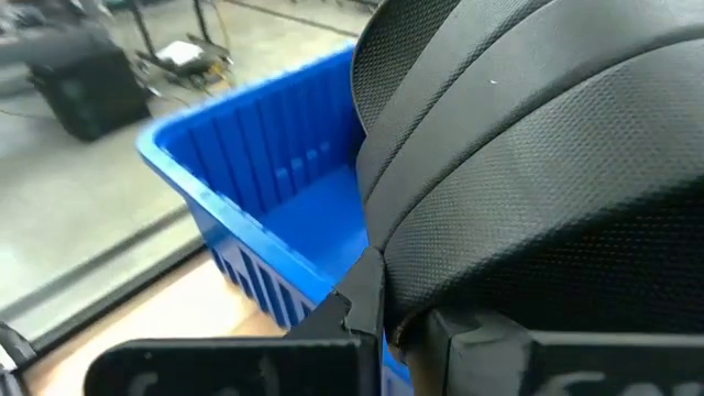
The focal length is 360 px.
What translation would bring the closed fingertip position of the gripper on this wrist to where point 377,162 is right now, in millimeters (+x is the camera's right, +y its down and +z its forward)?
(-3, -31, 0)

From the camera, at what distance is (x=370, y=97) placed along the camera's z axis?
131 mm

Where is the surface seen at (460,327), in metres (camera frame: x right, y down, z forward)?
(0.018, 0.021, 0.060)

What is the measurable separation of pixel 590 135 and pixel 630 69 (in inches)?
0.53

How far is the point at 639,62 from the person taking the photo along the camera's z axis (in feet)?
0.205

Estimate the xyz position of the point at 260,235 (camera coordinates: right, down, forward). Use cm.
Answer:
(-7.5, 2.7, 28.0)

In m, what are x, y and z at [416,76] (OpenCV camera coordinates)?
(0.018, -0.036, 0.103)

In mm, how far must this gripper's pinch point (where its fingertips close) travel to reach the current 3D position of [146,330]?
388

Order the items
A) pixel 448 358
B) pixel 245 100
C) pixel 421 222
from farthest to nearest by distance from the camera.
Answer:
pixel 245 100
pixel 421 222
pixel 448 358

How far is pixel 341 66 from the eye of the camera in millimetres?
540

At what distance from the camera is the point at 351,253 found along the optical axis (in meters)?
0.470

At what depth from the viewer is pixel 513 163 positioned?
0.070 meters

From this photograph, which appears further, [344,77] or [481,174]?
[344,77]

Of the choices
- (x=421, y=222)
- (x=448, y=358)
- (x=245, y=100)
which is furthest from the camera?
(x=245, y=100)

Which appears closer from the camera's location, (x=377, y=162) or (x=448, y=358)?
(x=448, y=358)

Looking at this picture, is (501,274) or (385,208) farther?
(385,208)

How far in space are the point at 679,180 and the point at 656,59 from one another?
0.023 meters

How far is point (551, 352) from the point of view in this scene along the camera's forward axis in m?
0.035

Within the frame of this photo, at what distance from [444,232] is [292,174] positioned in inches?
19.21

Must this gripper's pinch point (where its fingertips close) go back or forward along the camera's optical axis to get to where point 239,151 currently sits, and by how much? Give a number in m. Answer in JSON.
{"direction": "forward", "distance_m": 0.362}

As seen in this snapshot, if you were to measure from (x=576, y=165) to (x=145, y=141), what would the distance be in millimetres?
402

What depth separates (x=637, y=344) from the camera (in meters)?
0.035

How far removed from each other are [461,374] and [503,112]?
0.171 feet

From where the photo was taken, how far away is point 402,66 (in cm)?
12.5

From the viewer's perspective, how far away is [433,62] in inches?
3.88

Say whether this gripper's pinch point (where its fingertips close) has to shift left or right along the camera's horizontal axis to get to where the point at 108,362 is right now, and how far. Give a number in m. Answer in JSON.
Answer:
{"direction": "left", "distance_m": 0.034}
